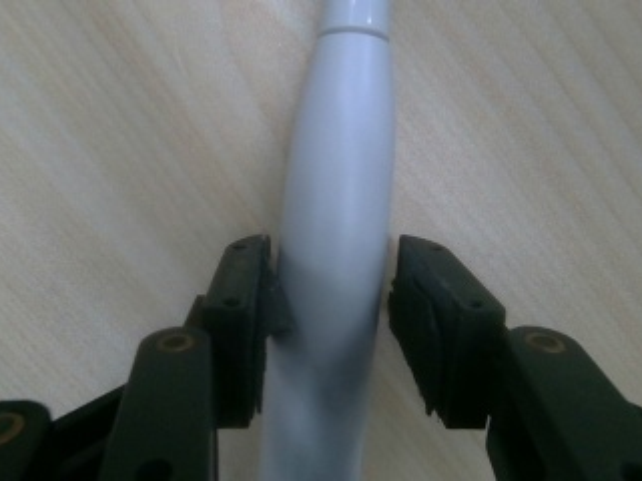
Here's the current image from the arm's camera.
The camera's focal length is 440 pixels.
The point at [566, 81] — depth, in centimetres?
I'd say 12.0 centimetres.
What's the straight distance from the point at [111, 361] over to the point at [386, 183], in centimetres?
Around 9.0 centimetres, point to point.
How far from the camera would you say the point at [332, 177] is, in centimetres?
8.3 centimetres from the camera.
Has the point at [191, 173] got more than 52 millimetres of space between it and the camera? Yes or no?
Yes.
